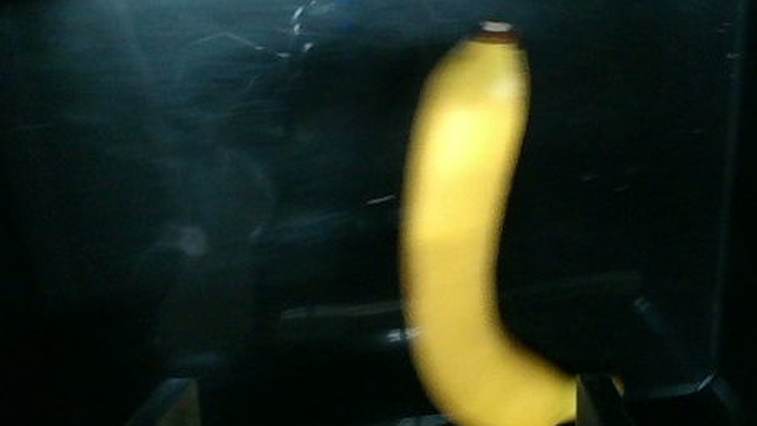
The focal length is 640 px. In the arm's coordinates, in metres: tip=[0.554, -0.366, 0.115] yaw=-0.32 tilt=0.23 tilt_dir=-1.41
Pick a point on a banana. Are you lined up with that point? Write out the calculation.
Banana: pixel (486, 382)
Spot straight below the gripper: (377, 216)
Error right in the image ≈ 0.042 m
Error up in the image ≈ -0.062 m
Image right, in the arm's axes = (cos(yaw), sin(yaw)) = (cos(-0.32), sin(-0.32)) = (0.949, -0.315)
Image up, in the arm's axes = (-sin(yaw), cos(yaw)) = (0.315, 0.949)
Move = error right × image right + error up × image up = 0.042 × (0.949, -0.315) + (-0.062) × (0.315, 0.949) = (0.020, -0.072) m
New position = tip + move = (0.554, -0.366) + (0.020, -0.072) = (0.574, -0.438) m
Length of the move = √(0.020² + (-0.072)²) = 0.075 m
Lined up (within 0.02 m)? 0.075 ≥ 0.02, so no
